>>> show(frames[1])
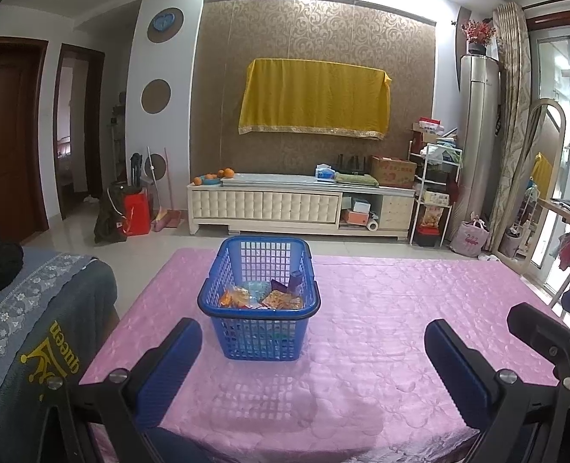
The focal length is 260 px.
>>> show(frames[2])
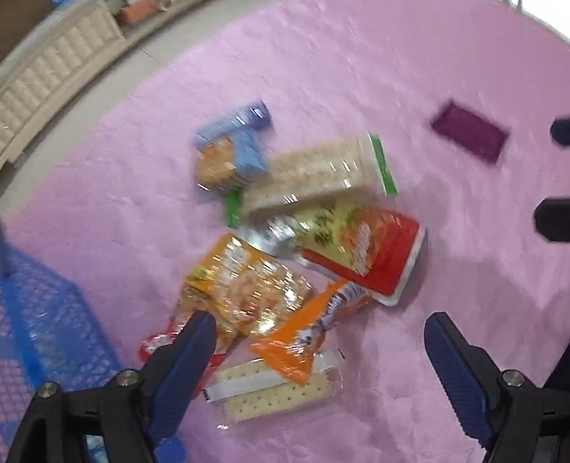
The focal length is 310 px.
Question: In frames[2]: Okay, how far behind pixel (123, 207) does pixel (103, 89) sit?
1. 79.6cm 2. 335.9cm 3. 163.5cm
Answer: 1

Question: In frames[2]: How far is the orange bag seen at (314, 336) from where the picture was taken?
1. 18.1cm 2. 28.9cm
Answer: 1

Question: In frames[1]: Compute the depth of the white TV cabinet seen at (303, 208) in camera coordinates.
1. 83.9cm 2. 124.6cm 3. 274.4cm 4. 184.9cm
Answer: 4

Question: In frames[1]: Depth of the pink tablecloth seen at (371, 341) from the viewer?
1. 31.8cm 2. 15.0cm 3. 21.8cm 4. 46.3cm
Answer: 4

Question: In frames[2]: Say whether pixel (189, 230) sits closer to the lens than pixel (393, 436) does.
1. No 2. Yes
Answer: 1

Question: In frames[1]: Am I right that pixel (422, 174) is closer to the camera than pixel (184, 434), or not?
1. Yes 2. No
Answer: 2

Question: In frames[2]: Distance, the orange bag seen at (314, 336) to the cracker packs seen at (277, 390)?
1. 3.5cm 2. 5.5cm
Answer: 2

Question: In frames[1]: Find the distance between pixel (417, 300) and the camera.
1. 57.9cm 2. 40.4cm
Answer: 1

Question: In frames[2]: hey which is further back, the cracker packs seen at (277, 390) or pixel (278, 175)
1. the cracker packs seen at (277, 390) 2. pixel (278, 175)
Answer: 2

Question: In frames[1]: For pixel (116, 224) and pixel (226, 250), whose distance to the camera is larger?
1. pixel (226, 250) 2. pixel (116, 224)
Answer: 2

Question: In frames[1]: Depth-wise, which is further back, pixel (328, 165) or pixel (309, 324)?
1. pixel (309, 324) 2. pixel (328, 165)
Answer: 2

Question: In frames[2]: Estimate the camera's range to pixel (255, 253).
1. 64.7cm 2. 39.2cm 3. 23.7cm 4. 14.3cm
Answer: 3

